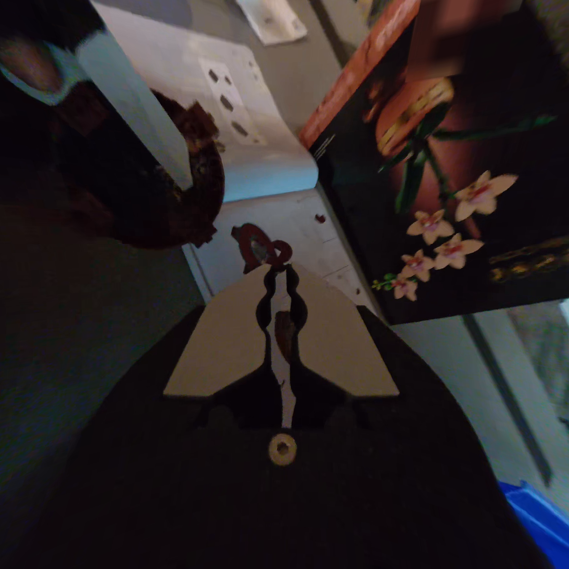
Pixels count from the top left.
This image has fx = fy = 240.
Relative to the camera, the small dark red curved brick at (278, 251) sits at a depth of 23 centimeters.
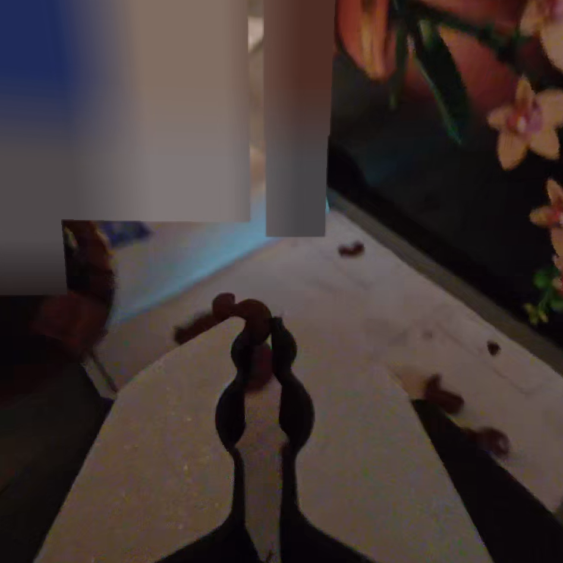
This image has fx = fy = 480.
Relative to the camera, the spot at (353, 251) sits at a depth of 29 centimeters.
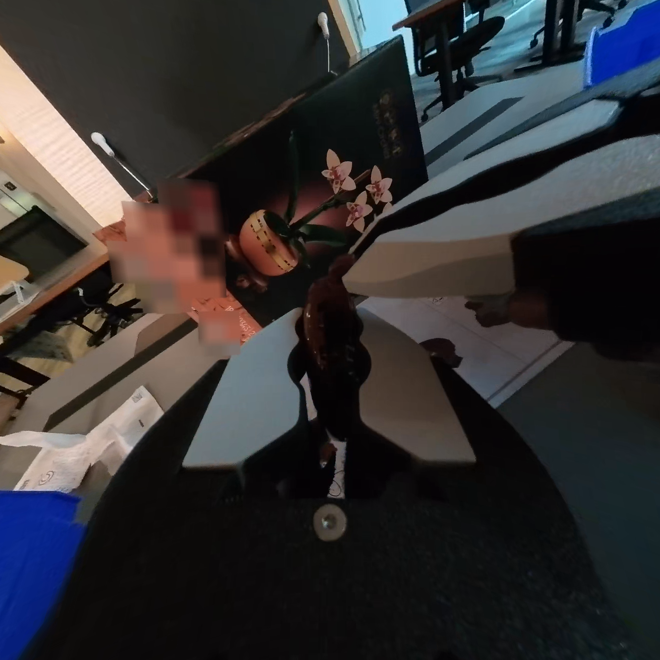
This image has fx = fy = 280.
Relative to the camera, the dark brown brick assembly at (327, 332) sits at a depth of 11 centimeters.
